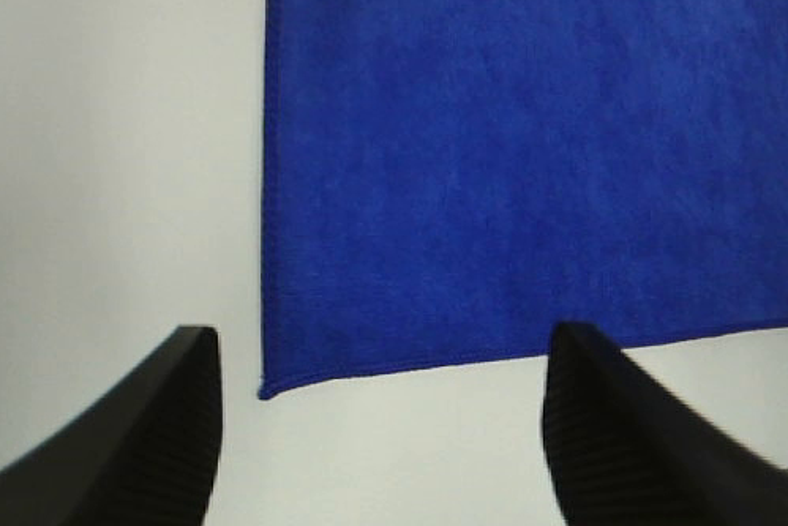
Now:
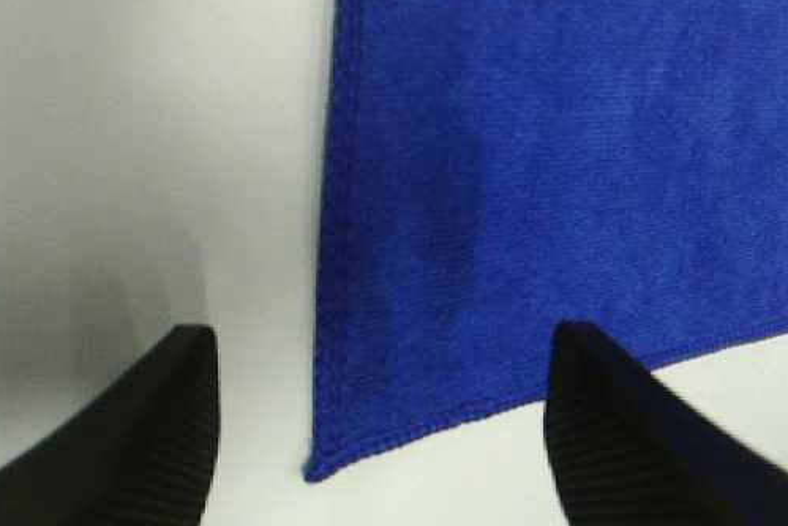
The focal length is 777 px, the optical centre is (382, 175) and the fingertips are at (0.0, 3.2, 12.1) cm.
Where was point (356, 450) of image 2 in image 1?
[287, 382]
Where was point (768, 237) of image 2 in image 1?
[560, 281]
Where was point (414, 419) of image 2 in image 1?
[321, 368]
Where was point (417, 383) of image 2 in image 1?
[322, 347]
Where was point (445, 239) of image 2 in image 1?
[332, 263]
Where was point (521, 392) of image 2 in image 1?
[391, 362]
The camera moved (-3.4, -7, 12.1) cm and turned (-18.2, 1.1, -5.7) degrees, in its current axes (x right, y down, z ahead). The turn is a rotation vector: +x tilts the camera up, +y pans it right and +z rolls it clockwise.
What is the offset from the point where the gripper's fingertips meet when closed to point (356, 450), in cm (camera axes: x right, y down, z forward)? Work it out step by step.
Match in image 1: (287, 382)
Lens distortion: small
Corrected for the turn = (287, 382) rotated by (18.2, -1.1, 5.7) degrees = (267, 120)
Parallax in y = 120 - 450 = -330 px
Pixels from centre = 120 - 175 = -55 px
Depth = (focal length * move down - pixels from centre * move ahead) / parallax = (777 * (-7) - (-55) * 12.1) / (-330) = (-5439 - (-665.5)) / (-330) = -4773.5 / (-330) = 14.5 cm
Right of the camera = (x - centre x) * depth / focal length = (356 - 382) * 14.5 / 777 = -0.5 cm
Down from the camera = (y - centre y) * depth / focal length = (450 - 175) * 14.5 / 777 = 5.1 cm
From the fingertips = (right, down, depth) - fingertips = (-0.5, 5.1, 14.5) - (0.0, 3.2, 12.1) = (-0.5, 1.9, 2.4) cm
Would the fingertips close on that exact spot? no
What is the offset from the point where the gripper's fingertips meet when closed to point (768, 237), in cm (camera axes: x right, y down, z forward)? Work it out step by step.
Match in image 1: (560, 281)
Lens distortion: small
Corrected for the turn = (560, 281) rotated by (18.2, -1.1, 5.7) degrees = (546, 49)
Parallax in x = 546 - 768 = -222 px
Pixels from centre = 546 - 382 = 164 px
Depth = (focal length * move right - pixels from centre * move ahead) / parallax = (777 * (-3.4) - 164 * 12.1) / (-222) = (-2641.8 - 1984.4) / (-222) = -4626.2 / (-222) = 20.8 cm
Right of the camera = (x - centre x) * depth / focal length = (768 - 382) * 20.8 / 777 = 10.3 cm
Down from the camera = (y - centre y) * depth / focal length = (237 - 175) * 20.8 / 777 = 1.7 cm
From the fingertips = (right, down, depth) - fingertips = (10.3, 1.7, 20.8) - (0.0, 3.2, 12.1) = (10.3, -1.5, 8.7) cm
Would the fingertips close on that exact spot? no
